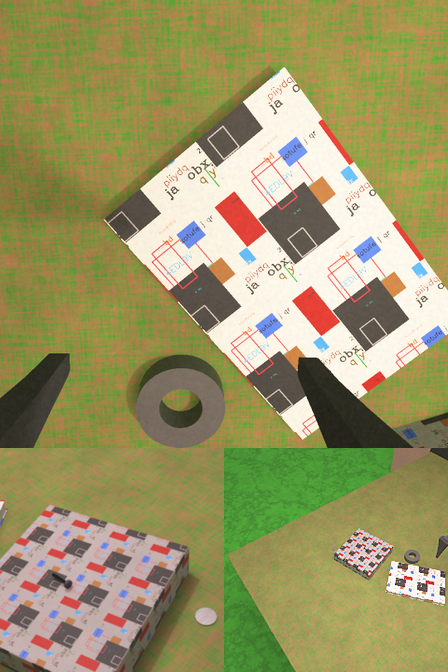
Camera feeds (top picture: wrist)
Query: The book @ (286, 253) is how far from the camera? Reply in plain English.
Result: Somewhere near 272 mm.
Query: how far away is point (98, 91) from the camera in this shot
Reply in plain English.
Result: It's 254 mm away.
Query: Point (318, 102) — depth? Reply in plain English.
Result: Estimated at 270 mm.
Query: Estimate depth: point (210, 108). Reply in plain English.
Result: Roughly 264 mm.
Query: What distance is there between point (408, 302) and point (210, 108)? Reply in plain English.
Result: My estimate is 197 mm.
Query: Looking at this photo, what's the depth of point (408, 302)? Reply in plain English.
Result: I'd say 288 mm.
